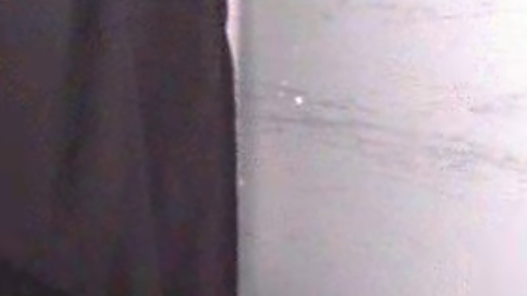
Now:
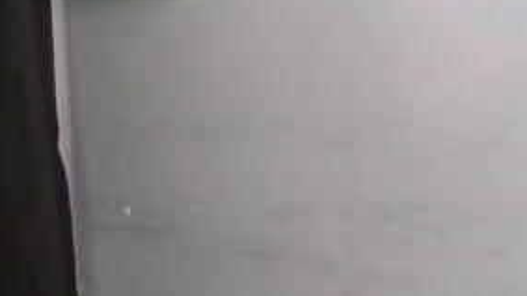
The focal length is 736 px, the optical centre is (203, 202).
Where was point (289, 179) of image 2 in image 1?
[500, 68]
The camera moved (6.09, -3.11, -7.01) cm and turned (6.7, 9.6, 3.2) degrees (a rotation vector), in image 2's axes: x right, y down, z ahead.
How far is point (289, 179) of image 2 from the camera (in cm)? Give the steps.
In image 1: (500, 68)
Lens distortion: small
With the camera's turn undone = (500, 68) rotated by (-6.7, -9.6, -3.2) degrees = (356, 148)
Disparity in x = 356 − 289 = 67 px
Pixels from centre = 356 − 203 = 153 px
Depth = (focal length × move right − pixels from centre × move ahead) ÷ disparity = (736 × 6.09 − 153 × (-7.01)) ÷ 67 = (4482.24 − (-1072.53)) ÷ 67 = 5554.77 ÷ 67 = 82.9 cm
